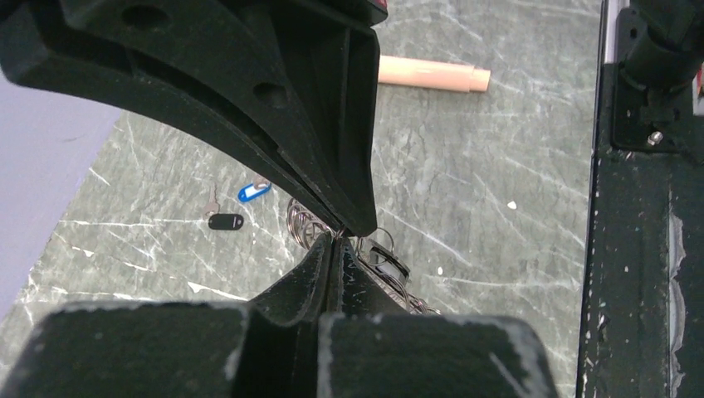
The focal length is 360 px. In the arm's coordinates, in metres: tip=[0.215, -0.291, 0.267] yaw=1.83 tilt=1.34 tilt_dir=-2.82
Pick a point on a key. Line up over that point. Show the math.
Key: at (211, 209)
Where the gripper would land: (407, 321)
Offset right in the picture ≈ -0.255 m
Offset up in the picture ≈ 0.149 m
Picture right, in the arm's axes = (cos(yaw), sin(yaw)) = (cos(1.83), sin(1.83)) = (-0.256, 0.967)
Picture up, in the arm's axes = (-sin(yaw), cos(yaw)) = (-0.967, -0.256)
Move = offset right · picture right + offset up · picture up = -0.255 · (-0.256, 0.967) + 0.149 · (-0.967, -0.256) = (-0.079, -0.285) m
Target = tip + move = (0.215, -0.291) + (-0.079, -0.285) = (0.136, -0.576) m
Length of the move = √((-0.079)² + (-0.285)²) = 0.296 m
Lined up before the move (within 0.02 m)? 0.296 ≥ 0.02, so no
